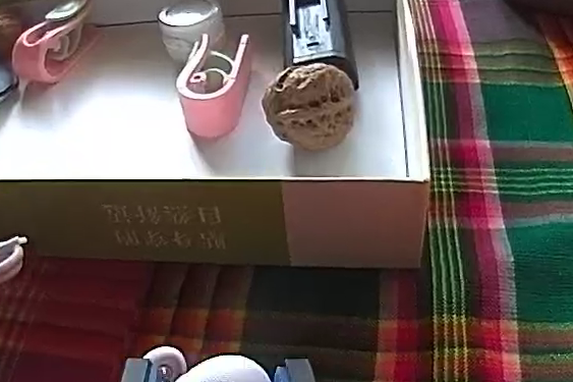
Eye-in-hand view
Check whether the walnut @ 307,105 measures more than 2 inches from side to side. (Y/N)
N
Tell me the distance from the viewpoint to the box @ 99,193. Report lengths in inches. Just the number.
6.7
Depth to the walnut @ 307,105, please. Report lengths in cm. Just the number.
19.5
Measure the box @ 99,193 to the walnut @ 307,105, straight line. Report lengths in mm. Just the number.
72
